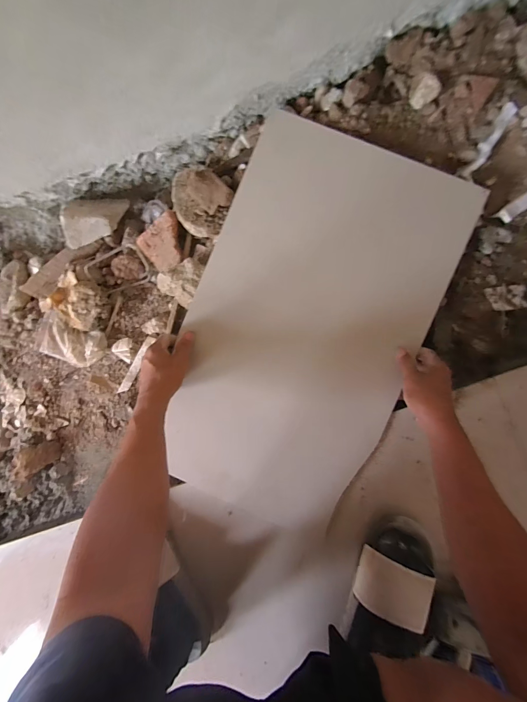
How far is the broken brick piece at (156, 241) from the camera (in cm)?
52.0
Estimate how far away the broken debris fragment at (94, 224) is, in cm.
50.1
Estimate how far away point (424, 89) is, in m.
0.44
